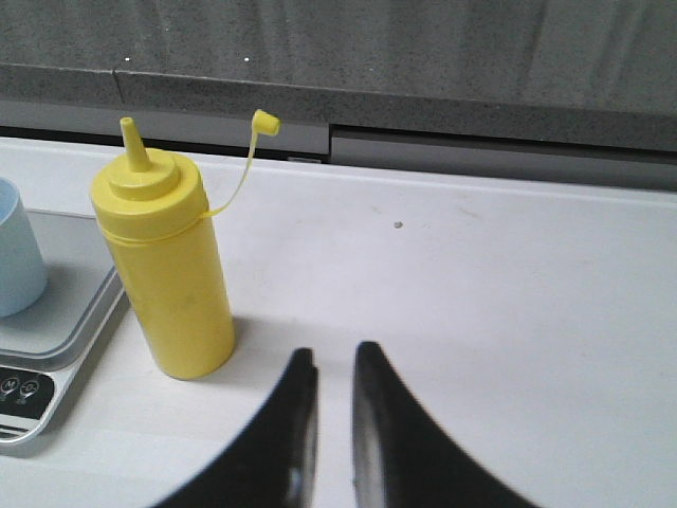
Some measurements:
[request] Provide the 3D position vector of the cup in the camera's frame, axes x right, y down, z forward, in centimeters.
[reply] (-21.5, 1.6, 36.1)
[request] Roughly where is the bottle relative to the camera, in centimeters? Use x right, y down, z forward for the axes and give x, y, z.
[reply] (-9.8, -2.3, 27.7)
